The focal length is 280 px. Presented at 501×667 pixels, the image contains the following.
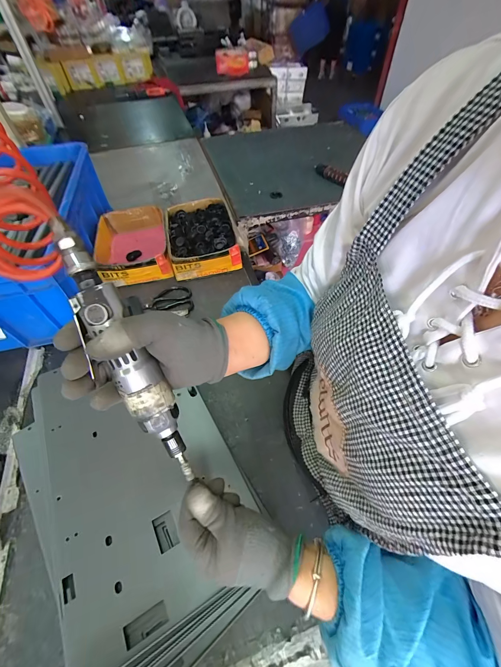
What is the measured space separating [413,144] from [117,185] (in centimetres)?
123.5

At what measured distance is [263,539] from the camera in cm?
26.7

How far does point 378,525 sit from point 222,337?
0.21m

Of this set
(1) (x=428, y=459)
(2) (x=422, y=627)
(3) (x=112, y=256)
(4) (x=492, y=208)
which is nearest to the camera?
(4) (x=492, y=208)

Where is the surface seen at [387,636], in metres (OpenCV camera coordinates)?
(0.110, 0.243, 0.225)

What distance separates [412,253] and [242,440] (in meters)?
0.40

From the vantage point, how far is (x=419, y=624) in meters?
0.22

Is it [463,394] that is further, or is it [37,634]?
[37,634]

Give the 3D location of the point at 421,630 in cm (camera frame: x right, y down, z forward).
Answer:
(13.2, 23.0, 21.7)

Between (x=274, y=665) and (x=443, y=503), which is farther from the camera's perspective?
(x=274, y=665)

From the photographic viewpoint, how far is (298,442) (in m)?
0.41

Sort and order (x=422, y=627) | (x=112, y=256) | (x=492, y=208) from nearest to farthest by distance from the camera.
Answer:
1. (x=492, y=208)
2. (x=422, y=627)
3. (x=112, y=256)

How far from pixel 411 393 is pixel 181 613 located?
1.149ft

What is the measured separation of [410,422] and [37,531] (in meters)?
0.53

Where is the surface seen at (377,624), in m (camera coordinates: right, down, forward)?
(0.102, 0.234, 0.225)

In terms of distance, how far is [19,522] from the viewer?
1.392 feet

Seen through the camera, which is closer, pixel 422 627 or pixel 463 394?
pixel 463 394

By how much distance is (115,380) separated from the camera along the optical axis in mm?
254

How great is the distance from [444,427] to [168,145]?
6.262 ft

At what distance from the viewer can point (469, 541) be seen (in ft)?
0.51

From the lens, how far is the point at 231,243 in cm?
72.0

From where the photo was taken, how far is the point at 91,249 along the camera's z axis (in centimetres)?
75.0

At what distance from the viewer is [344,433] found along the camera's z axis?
0.25m
